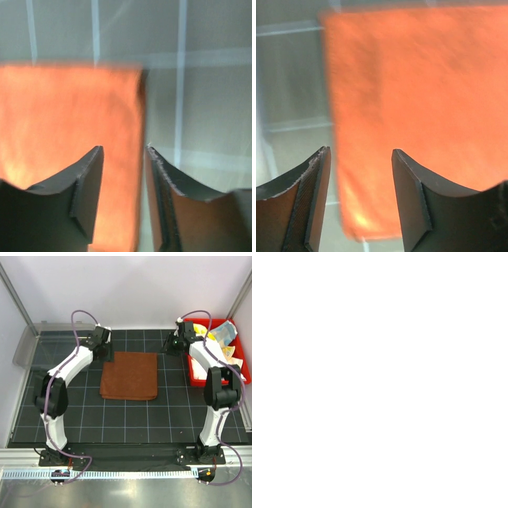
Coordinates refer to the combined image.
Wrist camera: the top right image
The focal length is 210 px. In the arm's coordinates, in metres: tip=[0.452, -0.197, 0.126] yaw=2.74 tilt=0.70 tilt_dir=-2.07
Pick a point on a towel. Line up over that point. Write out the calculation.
Towel: at (423, 104)
Going straight down, the gripper lands at: (354, 125)
Gap right in the image ~ 0.085 m
Gap up in the image ~ 0.027 m
Image right, in the arm's axes = (cos(yaw), sin(yaw)) = (cos(2.74), sin(2.74)) = (-0.920, 0.391)
Image up, in the arm's axes = (-sin(yaw), cos(yaw)) = (-0.391, -0.920)
Move = gap right * image right + gap up * image up = 0.085 * (-0.920, 0.391) + 0.027 * (-0.391, -0.920) = (-0.089, 0.008) m
Target = tip + move = (0.452, -0.197) + (-0.089, 0.008) = (0.363, -0.189) m
Distance to move = sqrt((-0.089)**2 + 0.008**2) = 0.089 m
Lined up before the move (within 0.02 m)? 0.089 >= 0.02, so no
